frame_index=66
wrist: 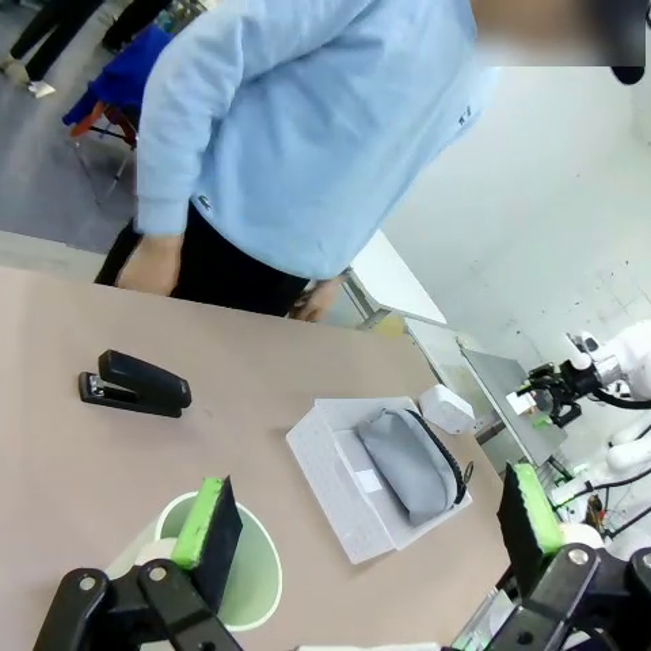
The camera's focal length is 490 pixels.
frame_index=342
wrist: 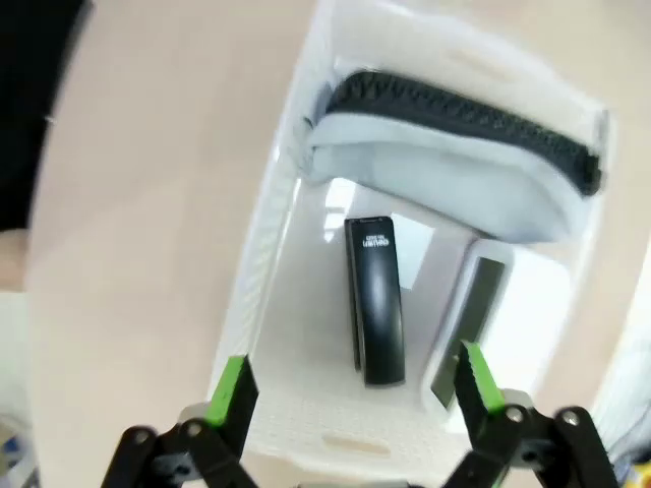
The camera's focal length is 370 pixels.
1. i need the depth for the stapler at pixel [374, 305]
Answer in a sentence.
It's about 24.8 centimetres away.
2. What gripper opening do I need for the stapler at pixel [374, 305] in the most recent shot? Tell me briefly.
Probably around 3.4 centimetres.
